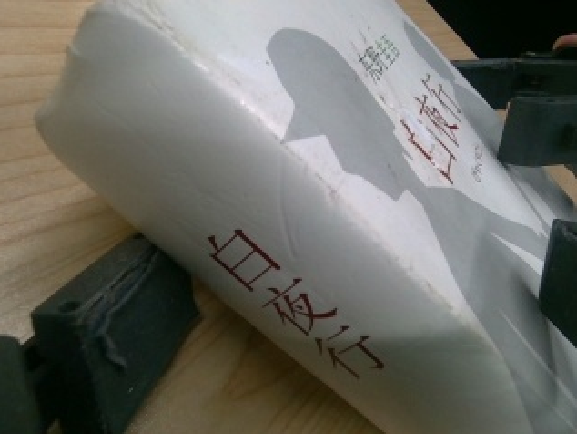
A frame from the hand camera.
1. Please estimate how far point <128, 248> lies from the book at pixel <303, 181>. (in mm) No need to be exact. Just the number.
37
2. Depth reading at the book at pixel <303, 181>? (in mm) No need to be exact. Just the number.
61
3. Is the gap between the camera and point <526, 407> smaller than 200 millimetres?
yep
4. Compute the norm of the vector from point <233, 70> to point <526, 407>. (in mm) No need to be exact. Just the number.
81
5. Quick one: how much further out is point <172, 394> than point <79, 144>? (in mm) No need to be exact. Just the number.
25
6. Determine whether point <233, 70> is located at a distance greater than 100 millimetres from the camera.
nope
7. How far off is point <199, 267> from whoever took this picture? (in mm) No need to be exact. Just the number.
73
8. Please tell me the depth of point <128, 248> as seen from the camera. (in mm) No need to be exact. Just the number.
76
